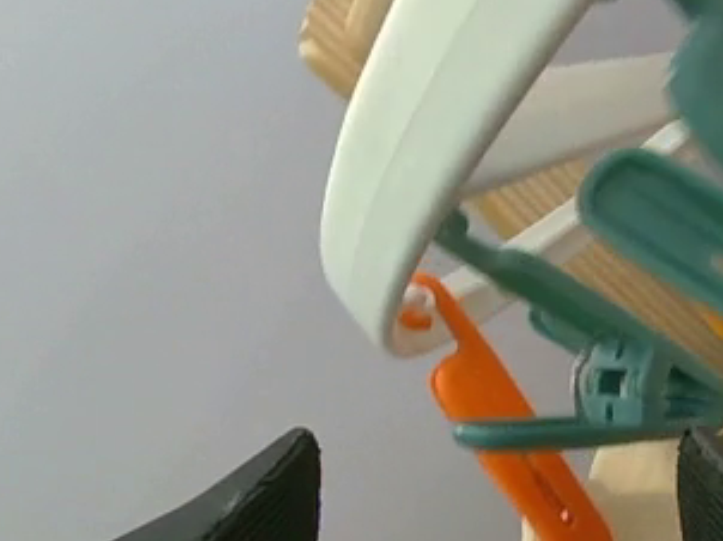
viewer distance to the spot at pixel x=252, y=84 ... 0.48 m
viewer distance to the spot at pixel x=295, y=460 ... 0.14 m
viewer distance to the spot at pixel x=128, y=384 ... 0.50 m
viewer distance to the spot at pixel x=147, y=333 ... 0.49 m
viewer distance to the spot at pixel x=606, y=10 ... 0.46 m
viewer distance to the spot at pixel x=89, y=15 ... 0.48 m
